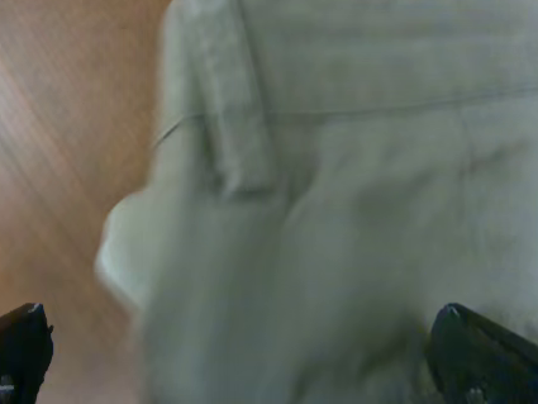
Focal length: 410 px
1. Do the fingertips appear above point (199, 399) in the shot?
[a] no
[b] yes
[b]
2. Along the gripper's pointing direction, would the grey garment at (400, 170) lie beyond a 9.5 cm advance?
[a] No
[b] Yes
[a]
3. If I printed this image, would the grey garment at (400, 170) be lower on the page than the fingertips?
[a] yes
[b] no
[b]
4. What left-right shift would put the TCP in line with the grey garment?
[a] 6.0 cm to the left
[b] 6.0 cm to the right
[b]
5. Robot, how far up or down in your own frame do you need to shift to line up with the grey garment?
0.8 cm up
